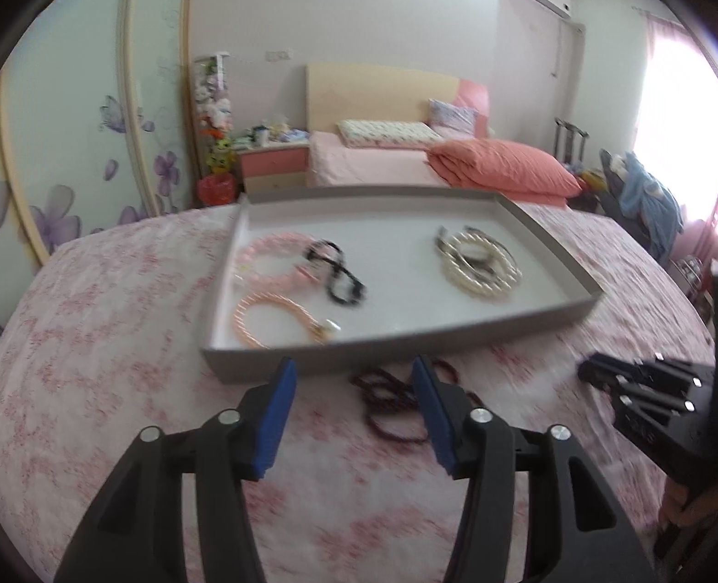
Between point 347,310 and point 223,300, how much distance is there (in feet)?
0.296

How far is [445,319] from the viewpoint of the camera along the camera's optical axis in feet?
0.667

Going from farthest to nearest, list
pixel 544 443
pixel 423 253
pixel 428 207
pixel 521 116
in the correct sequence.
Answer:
pixel 521 116, pixel 428 207, pixel 423 253, pixel 544 443

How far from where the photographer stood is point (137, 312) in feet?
0.615

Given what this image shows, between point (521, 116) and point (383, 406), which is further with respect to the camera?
point (521, 116)

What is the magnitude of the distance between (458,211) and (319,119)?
1.848 meters

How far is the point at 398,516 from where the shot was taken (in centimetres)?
10.5

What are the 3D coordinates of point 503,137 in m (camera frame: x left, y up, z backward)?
(-1.389, 1.475, -2.143)

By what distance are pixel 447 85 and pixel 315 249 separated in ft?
7.483

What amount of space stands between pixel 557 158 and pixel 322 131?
6.951 feet

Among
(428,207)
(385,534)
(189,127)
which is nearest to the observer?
(385,534)

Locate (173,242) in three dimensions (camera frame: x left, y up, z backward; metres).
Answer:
(0.209, 0.056, -0.265)

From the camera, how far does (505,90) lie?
1.805 m

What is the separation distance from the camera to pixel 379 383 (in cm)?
16.0

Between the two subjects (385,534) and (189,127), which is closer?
(385,534)

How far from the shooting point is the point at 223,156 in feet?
5.285

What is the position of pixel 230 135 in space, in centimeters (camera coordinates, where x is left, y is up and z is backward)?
(93.6, 115.0, -168.0)

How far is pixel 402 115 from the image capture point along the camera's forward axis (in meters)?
1.821

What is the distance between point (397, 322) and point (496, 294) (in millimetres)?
101

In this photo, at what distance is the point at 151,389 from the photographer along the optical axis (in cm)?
14.1

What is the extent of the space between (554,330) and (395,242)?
0.565 feet

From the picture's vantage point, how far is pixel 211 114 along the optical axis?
1.406 m
